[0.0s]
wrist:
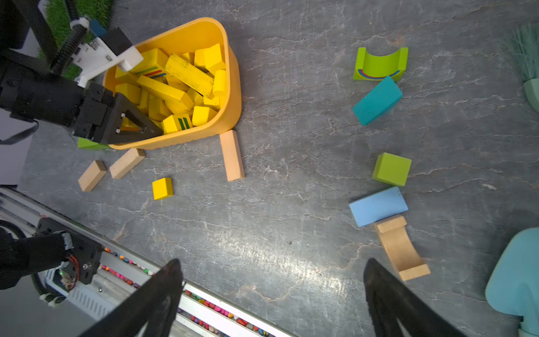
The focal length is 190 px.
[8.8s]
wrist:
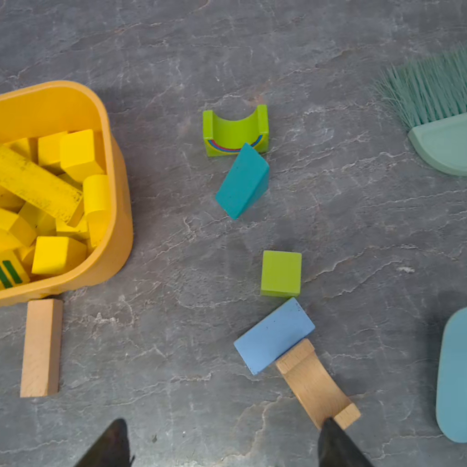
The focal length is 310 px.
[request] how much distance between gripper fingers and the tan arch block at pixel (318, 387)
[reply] Around 0.161 metres to the tan arch block at pixel (318, 387).
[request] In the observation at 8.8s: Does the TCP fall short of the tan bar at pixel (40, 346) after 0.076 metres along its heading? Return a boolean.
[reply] true
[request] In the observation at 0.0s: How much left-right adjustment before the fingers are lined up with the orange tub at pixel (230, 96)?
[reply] It comes to 0.058 metres to the left.
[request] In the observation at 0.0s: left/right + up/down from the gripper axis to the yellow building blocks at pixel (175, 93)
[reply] Just 0.154 metres to the left and 0.047 metres up.
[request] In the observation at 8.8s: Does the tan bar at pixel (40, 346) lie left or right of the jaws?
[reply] That's left.
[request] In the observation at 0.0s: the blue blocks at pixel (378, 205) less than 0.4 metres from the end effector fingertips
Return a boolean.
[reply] true
